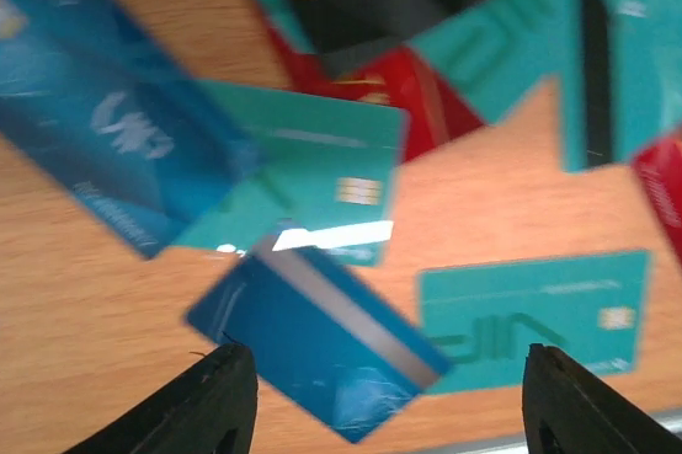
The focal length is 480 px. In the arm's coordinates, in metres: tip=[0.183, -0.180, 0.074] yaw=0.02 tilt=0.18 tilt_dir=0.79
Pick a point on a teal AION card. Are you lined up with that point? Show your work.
Teal AION card: pixel (334, 149)
Spot straight below the gripper: (364, 238)
Error right in the picture: about -0.008 m
Error up in the picture: about 0.030 m
Picture right, in the arm's axes = (cos(yaw), sin(yaw)) = (cos(0.02), sin(0.02)) = (1.000, 0.020)
Picture up, in the arm's axes = (-sin(yaw), cos(yaw)) = (-0.020, 1.000)
Move = error right * picture right + error up * picture up = -0.008 * (1.000, 0.020) + 0.030 * (-0.020, 1.000) = (-0.009, 0.030) m
Goal = tip + move = (0.183, -0.180) + (-0.009, 0.030) = (0.174, -0.150) m
Length of the move = sqrt((-0.009)^2 + 0.030^2) = 0.031 m
Lined up (within 0.02 m)? 0.031 >= 0.02, so no
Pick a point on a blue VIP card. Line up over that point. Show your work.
Blue VIP card: pixel (329, 343)
Spot straight below the gripper: (364, 238)
Error right in the picture: about -0.013 m
Error up in the picture: about -0.041 m
Picture right, in the arm's axes = (cos(yaw), sin(yaw)) = (cos(0.02), sin(0.02)) = (1.000, 0.020)
Picture up, in the arm's axes = (-sin(yaw), cos(yaw)) = (-0.020, 1.000)
Move = error right * picture right + error up * picture up = -0.013 * (1.000, 0.020) + (-0.041) * (-0.020, 1.000) = (-0.012, -0.041) m
Goal = tip + move = (0.183, -0.180) + (-0.012, -0.041) = (0.171, -0.221) m
Length of the move = sqrt((-0.012)^2 + (-0.041)^2) = 0.043 m
Lined up before the move (within 0.02 m)? 0.043 >= 0.02, so no
